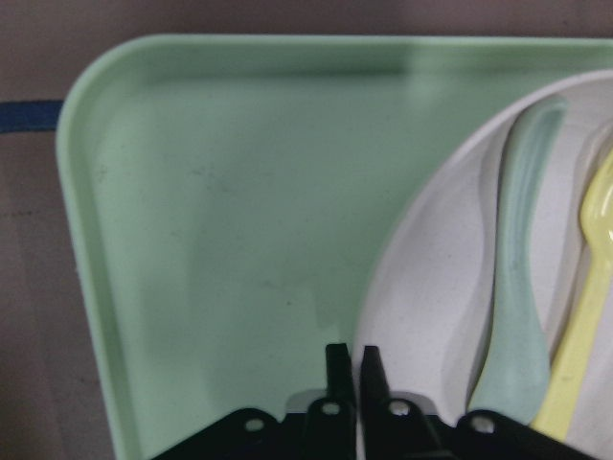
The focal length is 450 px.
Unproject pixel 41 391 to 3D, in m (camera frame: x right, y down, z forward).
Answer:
(-0.097, 0.057, 0.158)

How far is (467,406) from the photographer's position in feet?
0.639

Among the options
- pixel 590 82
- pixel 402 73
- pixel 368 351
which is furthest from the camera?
pixel 402 73

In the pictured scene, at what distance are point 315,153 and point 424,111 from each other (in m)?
0.053

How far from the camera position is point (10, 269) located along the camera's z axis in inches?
5.85

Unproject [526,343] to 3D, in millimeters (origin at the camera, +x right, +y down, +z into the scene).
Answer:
(90, 48, 190)

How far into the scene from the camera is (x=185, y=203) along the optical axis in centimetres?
16.6

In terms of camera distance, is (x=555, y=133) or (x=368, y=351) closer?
(x=368, y=351)

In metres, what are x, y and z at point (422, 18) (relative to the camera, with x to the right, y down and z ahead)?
(0.046, -0.090, 0.190)

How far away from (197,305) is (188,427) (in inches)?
1.99

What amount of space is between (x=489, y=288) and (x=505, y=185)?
0.044 meters

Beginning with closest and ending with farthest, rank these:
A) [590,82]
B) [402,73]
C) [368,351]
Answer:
[368,351] → [590,82] → [402,73]

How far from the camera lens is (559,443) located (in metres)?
0.093

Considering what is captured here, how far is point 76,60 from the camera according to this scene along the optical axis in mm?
146

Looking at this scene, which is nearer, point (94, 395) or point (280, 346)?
point (94, 395)

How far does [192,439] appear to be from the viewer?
0.315ft

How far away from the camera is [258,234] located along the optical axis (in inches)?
6.97

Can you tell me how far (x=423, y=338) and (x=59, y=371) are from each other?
13.7 cm

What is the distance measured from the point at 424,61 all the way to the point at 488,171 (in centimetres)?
5.5

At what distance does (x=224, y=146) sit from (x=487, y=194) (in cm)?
10.2

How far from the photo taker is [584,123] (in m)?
0.174

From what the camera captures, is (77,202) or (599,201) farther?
(599,201)

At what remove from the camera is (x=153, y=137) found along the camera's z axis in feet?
0.518
